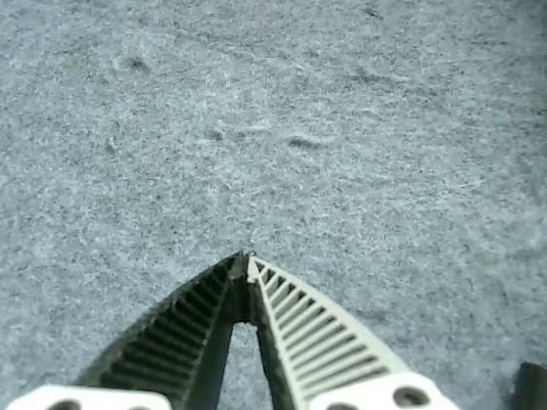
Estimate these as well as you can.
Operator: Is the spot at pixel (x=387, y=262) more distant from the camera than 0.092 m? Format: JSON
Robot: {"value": true}
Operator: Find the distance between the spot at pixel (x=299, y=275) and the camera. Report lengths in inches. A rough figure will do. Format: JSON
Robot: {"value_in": 6}
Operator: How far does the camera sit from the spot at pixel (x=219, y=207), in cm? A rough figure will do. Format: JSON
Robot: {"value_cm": 18}
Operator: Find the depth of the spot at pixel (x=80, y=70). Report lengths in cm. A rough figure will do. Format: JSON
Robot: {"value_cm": 20}
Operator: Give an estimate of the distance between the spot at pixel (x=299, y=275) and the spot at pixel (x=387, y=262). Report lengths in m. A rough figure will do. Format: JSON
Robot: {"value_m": 0.03}
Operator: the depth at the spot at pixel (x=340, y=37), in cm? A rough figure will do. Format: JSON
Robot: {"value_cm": 20}
